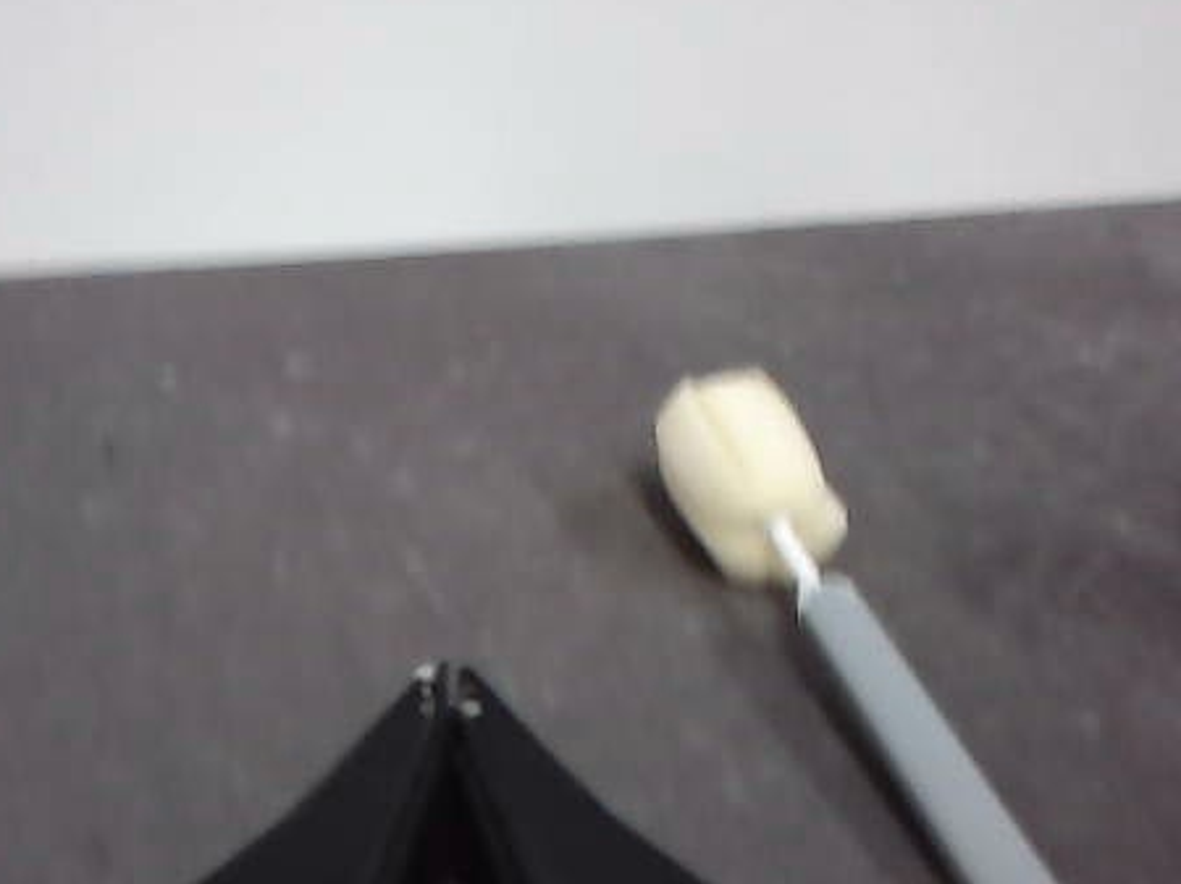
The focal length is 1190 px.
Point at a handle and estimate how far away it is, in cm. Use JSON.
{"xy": [990, 859], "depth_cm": 28.5}
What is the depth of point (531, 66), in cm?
74.5
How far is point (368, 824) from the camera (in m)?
0.094
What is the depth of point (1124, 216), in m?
0.871
